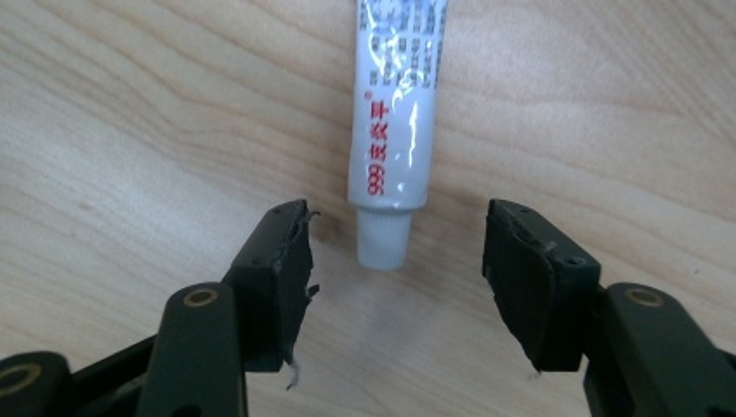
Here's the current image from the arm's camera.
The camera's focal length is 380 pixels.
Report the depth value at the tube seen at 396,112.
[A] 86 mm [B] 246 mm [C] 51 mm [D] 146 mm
[A]
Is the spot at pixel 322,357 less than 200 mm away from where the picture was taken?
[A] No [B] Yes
[B]
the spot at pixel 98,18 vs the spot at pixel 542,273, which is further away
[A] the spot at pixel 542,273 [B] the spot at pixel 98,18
[B]
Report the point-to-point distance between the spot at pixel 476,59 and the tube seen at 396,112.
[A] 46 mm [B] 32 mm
[B]
